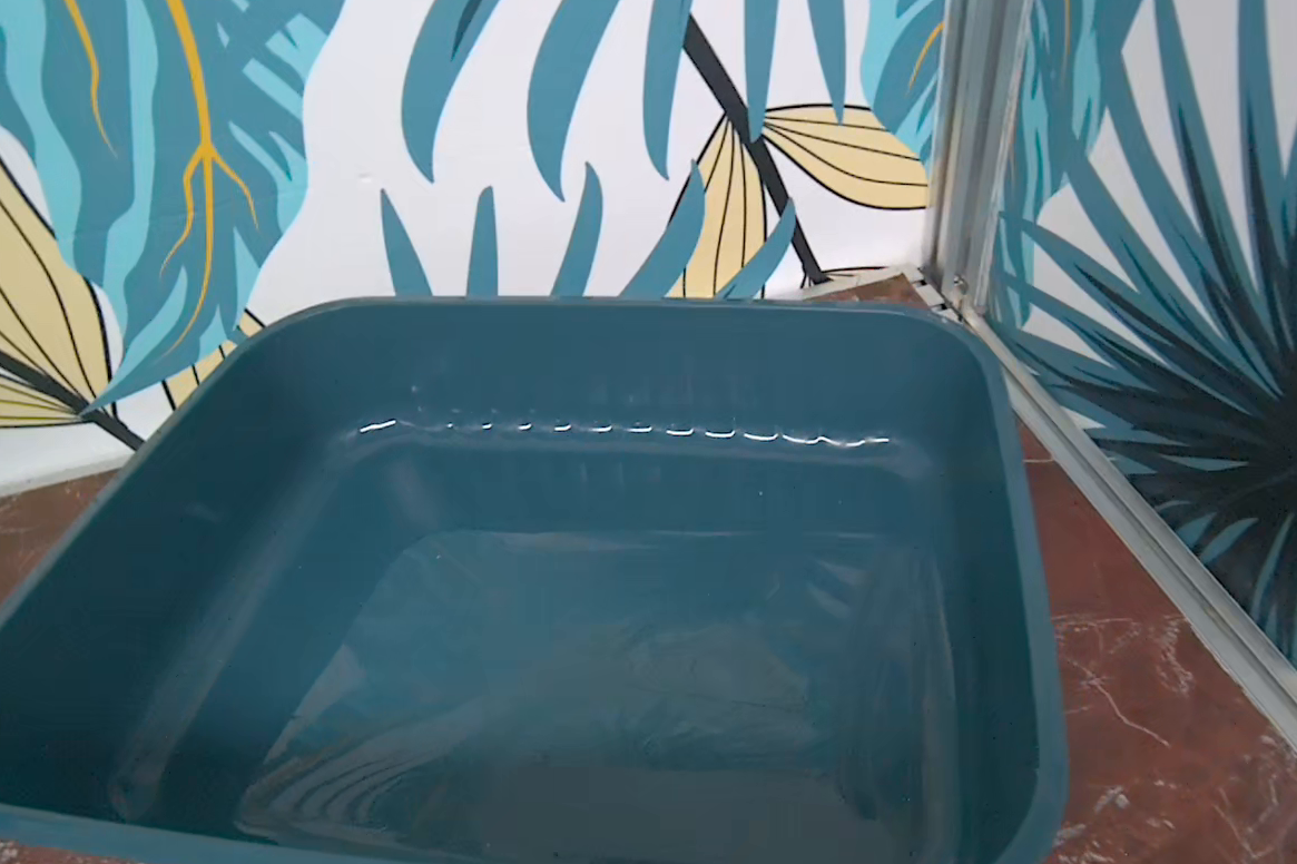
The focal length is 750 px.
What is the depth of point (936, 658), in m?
0.29
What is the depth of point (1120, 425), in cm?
42.5
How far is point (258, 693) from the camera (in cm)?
30.8
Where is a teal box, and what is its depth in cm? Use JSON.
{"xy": [163, 594], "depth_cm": 30.8}
